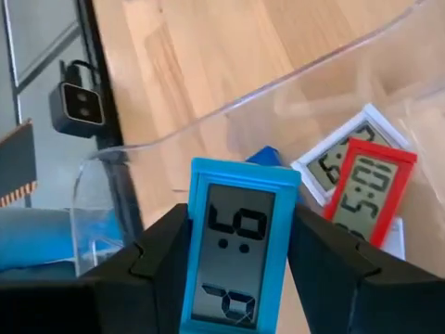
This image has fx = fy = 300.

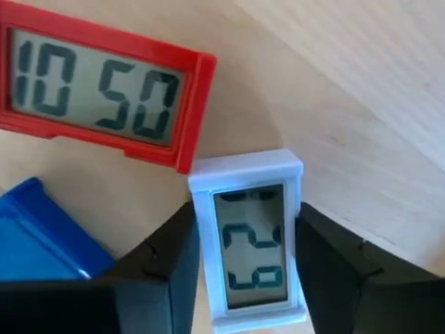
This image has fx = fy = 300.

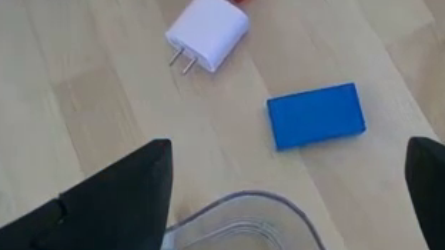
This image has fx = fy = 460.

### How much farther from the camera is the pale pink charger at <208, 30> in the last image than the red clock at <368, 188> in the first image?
0.150 m

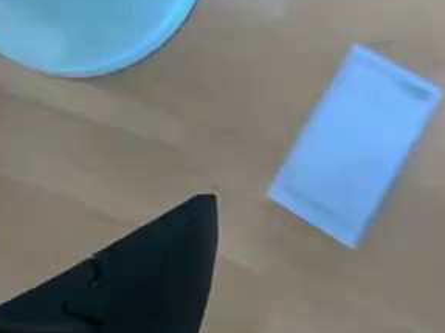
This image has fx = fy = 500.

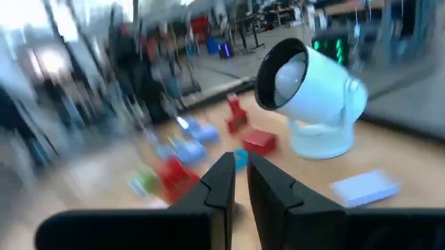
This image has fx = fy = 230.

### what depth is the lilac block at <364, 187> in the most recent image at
about 0.276 m

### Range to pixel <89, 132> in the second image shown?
about 0.088 m

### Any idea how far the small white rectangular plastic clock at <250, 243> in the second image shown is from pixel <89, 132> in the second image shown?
about 0.061 m

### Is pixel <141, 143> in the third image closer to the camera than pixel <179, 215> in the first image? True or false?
false

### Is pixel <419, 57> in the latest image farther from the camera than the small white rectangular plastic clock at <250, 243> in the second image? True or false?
true

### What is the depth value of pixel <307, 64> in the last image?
about 0.304 m

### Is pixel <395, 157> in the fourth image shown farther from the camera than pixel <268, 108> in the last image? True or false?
false

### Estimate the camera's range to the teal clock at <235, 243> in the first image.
about 0.095 m

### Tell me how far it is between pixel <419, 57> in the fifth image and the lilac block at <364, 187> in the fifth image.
about 3.583 m

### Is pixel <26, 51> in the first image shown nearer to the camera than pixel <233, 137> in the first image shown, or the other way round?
pixel <233, 137> in the first image shown

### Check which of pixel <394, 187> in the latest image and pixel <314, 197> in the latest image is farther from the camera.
pixel <394, 187> in the latest image

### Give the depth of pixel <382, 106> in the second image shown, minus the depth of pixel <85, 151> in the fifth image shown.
-0.605 m

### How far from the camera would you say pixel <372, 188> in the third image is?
about 0.315 m

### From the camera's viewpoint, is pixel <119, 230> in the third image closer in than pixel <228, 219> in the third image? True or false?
true

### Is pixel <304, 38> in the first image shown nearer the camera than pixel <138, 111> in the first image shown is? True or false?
true

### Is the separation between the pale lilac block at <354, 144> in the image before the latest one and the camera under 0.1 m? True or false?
false

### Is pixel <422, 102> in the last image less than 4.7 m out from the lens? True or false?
true

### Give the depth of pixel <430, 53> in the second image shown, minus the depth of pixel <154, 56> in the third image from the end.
-0.247 m

